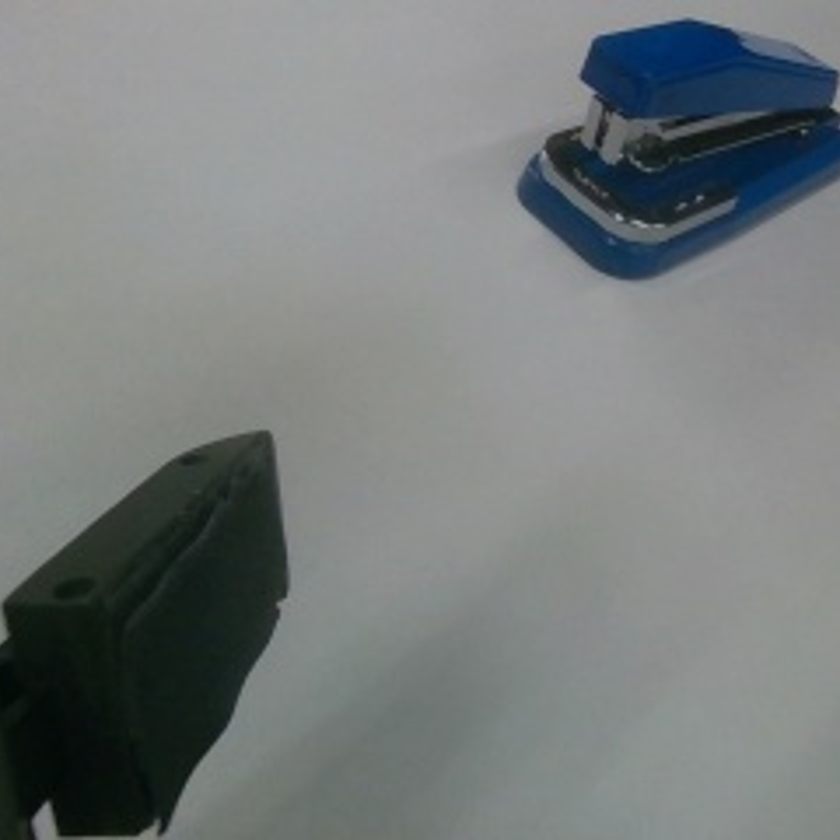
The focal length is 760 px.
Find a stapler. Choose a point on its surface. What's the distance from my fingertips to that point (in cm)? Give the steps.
Where the fingertips would meet: at (586, 470), depth ≈ 11.4 cm
Stapler: at (708, 138), depth ≈ 23.9 cm
Forward = object depth − fingertip depth = 23.9 − 11.4 = 12.5 cm
Right of the fingertips ≈ 4.9 cm
Down from the fingertips ≈ -9.7 cm
Total distance = √(forward² + right² + down²) = √(12.5² + 4.9² + (-9.7)²) = 16.6 cm
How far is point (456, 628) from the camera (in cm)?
15.4
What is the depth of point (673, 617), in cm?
16.3
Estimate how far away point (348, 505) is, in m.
0.17
